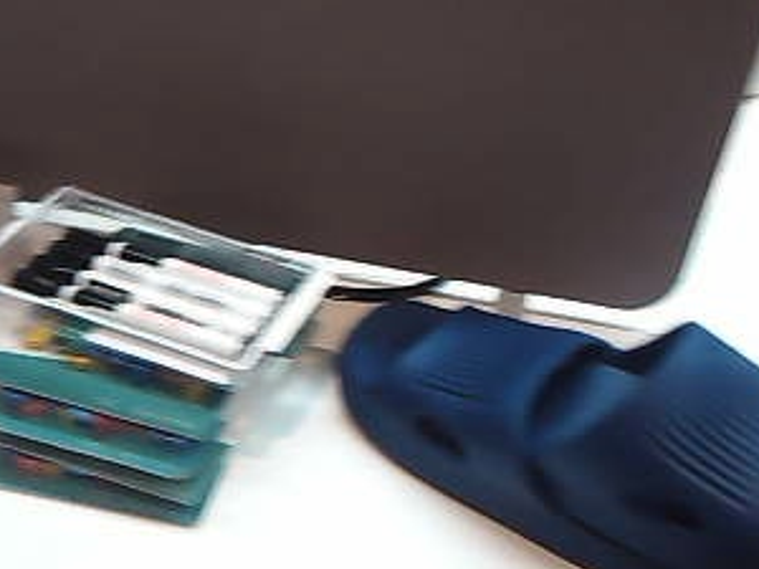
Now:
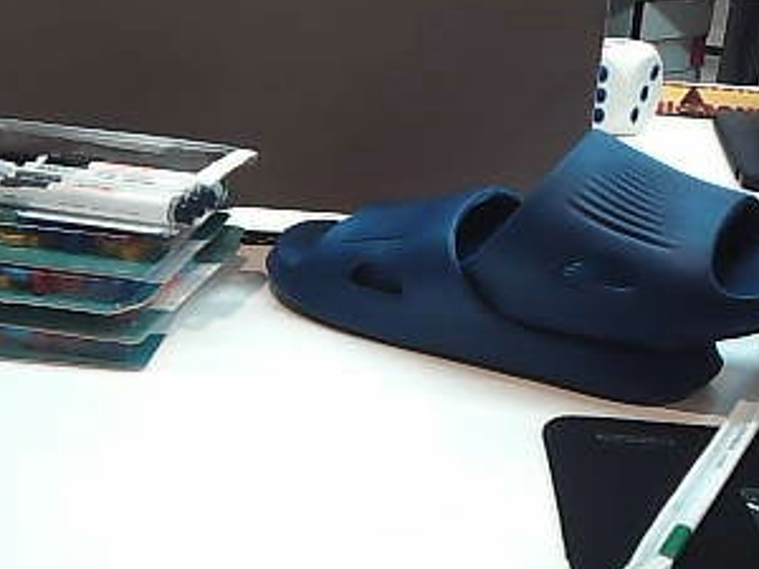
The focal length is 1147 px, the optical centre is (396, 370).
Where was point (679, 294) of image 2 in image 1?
[743, 554]
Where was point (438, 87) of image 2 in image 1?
[541, 169]
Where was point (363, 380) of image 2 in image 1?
[413, 557]
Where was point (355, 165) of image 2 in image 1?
[444, 232]
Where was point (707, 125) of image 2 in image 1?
out of view
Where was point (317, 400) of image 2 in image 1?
out of view
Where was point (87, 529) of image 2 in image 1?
out of view
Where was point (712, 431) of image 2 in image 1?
out of view
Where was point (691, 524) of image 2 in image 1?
out of view
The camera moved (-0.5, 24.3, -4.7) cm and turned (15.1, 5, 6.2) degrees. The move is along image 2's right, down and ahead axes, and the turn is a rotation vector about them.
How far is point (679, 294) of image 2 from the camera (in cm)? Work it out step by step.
Match in image 1: (743, 554)
Lens distortion: small
With the camera's turn undone = (743, 554) rotated by (-15.1, -5, -6.2) degrees = (694, 840)
Parallax in y = 840 - 294 = 546 px
Pixels from centre = 840 - 370 = 470 px
Depth = (focal length * move down - pixels from centre * move ahead) / parallax = (1147 * 24.3 - 470 * (-4.7)) / 546 = (27872.1 - (-2209)) / 546 = 30081.1 / 546 = 55.1 cm
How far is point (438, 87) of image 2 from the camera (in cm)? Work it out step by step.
Match in image 1: (541, 169)
Lens distortion: small
With the camera's turn undone = (541, 169) rotated by (-15.1, -5, -6.2) degrees = (433, 465)
Parallax in y = 465 - 87 = 378 px
Pixels from centre = 465 - 370 = 95 px
Depth = (focal length * move down - pixels from centre * move ahead) / parallax = (1147 * 24.3 - 95 * (-4.7)) / 378 = (27872.1 - (-446.5)) / 378 = 28318.6 / 378 = 74.9 cm
